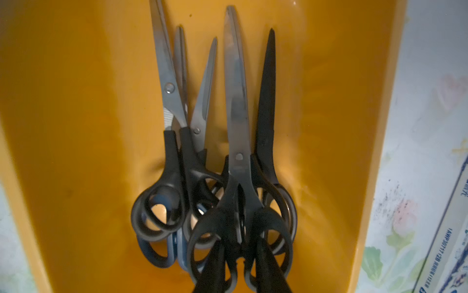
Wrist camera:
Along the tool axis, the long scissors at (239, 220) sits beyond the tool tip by 1.1 cm.
